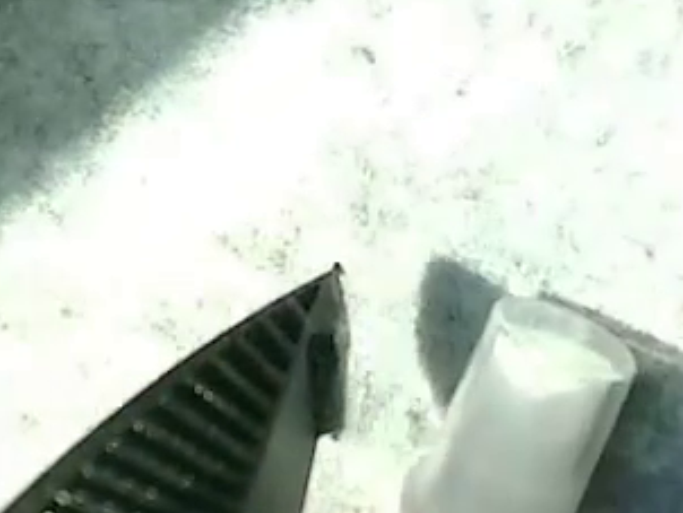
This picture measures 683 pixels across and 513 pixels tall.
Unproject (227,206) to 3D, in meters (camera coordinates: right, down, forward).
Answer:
(-0.015, -0.007, 0.135)

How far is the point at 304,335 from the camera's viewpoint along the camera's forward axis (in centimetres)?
12.0

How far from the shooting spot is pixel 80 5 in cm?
13.4

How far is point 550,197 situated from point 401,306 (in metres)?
0.02

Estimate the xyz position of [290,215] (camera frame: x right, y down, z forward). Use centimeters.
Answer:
(-0.7, -0.5, 13.2)

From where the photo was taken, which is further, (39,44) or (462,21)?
(39,44)

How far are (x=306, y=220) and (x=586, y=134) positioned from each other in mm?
38

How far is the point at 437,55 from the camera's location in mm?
118

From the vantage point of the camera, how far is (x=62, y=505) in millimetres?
94

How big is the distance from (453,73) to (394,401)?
44mm

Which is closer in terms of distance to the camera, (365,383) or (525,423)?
(525,423)

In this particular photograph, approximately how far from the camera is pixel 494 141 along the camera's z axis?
0.390ft

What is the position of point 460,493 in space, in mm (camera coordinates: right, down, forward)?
(14, 27, 119)

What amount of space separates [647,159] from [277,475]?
0.05 metres

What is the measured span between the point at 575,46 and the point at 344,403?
0.177ft

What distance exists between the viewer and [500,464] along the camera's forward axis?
0.12 meters

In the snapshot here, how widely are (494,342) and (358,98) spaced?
3.3 centimetres

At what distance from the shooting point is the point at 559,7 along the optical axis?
111mm

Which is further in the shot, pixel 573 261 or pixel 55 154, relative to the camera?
pixel 55 154

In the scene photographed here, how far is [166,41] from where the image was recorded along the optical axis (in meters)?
0.13

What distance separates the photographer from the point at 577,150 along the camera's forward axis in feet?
0.38
